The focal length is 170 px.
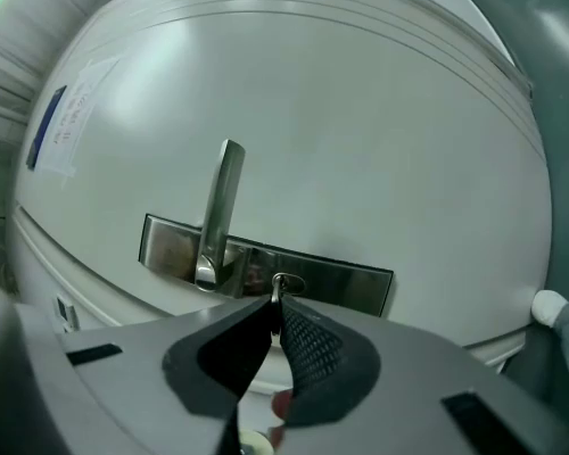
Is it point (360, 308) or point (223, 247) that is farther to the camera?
point (360, 308)

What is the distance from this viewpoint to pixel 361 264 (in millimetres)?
199

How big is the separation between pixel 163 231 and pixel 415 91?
437mm

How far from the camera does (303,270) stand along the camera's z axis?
18.9 centimetres

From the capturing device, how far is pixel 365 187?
0.196 meters

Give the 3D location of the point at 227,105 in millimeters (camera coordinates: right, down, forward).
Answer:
(-78, -166, 194)

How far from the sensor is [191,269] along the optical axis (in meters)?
0.189

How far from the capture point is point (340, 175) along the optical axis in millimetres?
196

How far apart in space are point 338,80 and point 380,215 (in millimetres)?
203

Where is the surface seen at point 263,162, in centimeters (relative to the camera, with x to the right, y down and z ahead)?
(-2.5, -7.8, 19.5)

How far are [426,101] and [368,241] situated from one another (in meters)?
0.261

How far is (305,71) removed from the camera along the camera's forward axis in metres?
0.192

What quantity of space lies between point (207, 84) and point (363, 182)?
0.865ft

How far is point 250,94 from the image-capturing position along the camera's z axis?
0.193 metres

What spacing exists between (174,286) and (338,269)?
0.680 ft

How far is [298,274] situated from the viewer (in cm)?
18.9

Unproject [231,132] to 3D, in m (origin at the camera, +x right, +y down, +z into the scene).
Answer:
(-0.068, -0.121, 0.195)

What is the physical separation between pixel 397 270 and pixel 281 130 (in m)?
0.233

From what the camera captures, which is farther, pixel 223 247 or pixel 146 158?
pixel 146 158

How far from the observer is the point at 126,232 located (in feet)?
0.650
